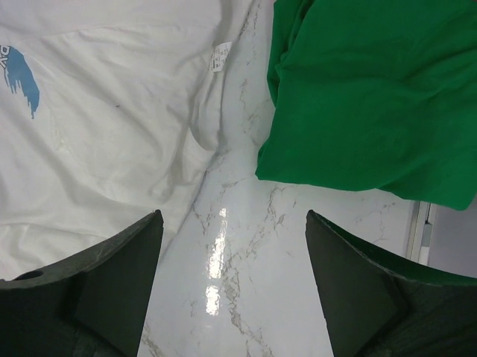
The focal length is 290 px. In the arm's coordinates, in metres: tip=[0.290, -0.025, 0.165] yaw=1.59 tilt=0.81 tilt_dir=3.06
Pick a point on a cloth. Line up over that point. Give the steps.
Cloth: pixel (373, 77)
Spot straight below the gripper: (219, 190)
Gap right in the picture ~ 0.132 m
Gap up in the picture ~ 0.101 m
Picture right, in the arm's axes = (cos(yaw), sin(yaw)) = (cos(1.59), sin(1.59)) = (-0.019, 1.000)
Picture up, in the arm's axes = (-sin(yaw), cos(yaw)) = (-1.000, -0.019)
Move = gap right * picture right + gap up * picture up = 0.132 * (-0.019, 1.000) + 0.101 * (-1.000, -0.019) = (-0.104, 0.130) m
Goal = tip + move = (0.290, -0.025) + (-0.104, 0.130) = (0.186, 0.105) m
Distance to move = sqrt((-0.104)**2 + 0.130**2) = 0.166 m
Lined up to begin with (within 0.02 m)? 0.166 >= 0.02, so no
